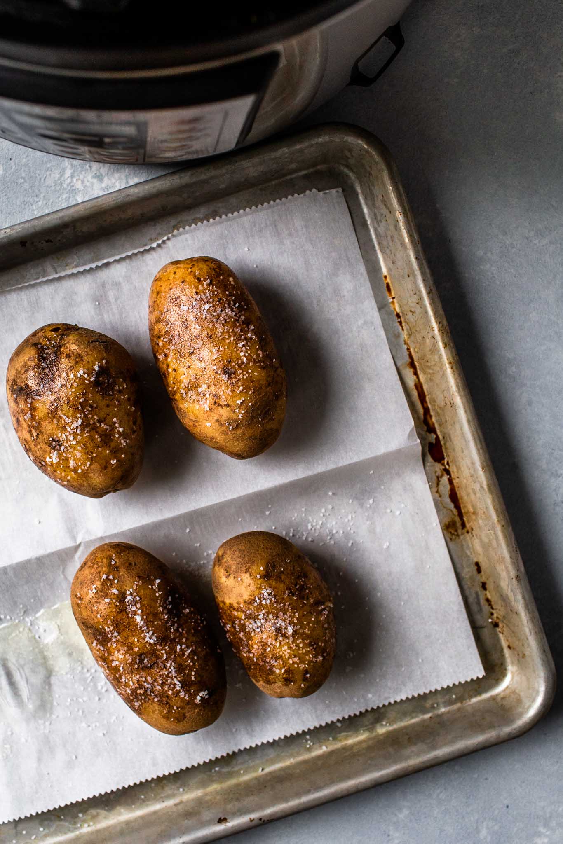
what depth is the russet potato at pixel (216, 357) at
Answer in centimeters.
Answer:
Approximately 57.8cm.
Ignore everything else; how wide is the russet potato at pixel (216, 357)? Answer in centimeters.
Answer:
Approximately 6.1cm.
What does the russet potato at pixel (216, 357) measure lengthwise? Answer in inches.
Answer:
Approximately 4.3in.
